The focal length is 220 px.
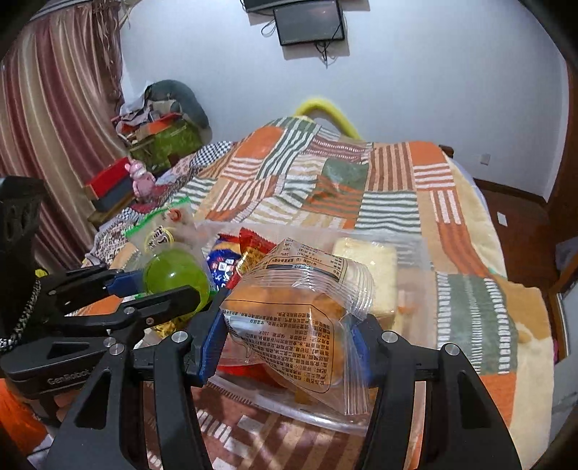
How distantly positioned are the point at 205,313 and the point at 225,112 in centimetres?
172.4

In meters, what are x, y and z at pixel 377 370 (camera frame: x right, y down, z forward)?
(0.032, 0.044, 0.062)

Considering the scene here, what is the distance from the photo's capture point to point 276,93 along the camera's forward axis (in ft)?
4.126

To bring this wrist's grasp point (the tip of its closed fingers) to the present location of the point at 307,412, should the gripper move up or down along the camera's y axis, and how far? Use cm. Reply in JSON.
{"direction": "down", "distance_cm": 5.5}

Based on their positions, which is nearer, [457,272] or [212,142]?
[457,272]

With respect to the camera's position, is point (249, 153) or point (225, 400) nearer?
point (225, 400)

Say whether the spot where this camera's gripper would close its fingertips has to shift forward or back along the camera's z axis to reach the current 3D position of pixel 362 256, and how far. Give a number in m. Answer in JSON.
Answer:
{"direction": "forward", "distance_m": 0.037}

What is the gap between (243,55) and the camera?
109.5 cm

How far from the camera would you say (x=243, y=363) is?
0.112m

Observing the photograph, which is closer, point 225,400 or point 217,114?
point 225,400

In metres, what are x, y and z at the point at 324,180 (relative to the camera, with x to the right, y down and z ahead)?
(0.096, -0.137, 0.489)

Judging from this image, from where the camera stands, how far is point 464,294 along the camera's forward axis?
0.552ft

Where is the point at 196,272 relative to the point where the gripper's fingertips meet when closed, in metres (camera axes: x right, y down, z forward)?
(-0.063, -0.014, 0.023)

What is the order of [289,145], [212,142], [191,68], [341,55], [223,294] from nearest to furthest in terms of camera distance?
1. [223,294]
2. [289,145]
3. [341,55]
4. [191,68]
5. [212,142]

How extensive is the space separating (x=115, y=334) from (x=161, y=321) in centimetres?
3.2

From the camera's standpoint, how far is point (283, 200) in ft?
1.488

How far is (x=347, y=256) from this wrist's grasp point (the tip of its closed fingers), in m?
0.068

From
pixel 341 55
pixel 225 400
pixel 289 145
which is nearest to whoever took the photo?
pixel 225 400

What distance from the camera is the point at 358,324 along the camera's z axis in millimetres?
84

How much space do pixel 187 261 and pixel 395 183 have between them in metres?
0.479

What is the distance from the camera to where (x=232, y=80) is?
1246 millimetres

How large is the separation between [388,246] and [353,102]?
4.487 feet

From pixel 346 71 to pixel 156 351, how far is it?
1.500 m

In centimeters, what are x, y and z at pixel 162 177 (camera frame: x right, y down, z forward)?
(-67.5, -35.4, 108.9)

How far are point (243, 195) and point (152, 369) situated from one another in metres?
0.518

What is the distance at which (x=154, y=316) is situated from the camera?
0.106 m

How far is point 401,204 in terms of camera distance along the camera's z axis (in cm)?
40.4
